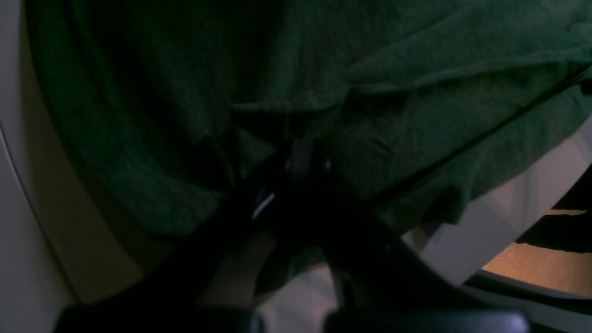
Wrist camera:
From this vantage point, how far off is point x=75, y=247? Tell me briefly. The distance between the lens and point x=75, y=247 is 9.0 centimetres.
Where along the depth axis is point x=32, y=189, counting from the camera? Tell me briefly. In camera coordinates, point x=32, y=189 has a depth of 8.6 centimetres.
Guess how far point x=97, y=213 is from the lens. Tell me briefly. The distance between the lens and point x=97, y=213 is 9.3 centimetres.
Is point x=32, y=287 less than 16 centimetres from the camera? yes
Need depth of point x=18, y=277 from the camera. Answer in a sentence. As far as I can tell, point x=18, y=277 is 8.2 centimetres from the camera.
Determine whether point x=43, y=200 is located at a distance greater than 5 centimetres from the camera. yes
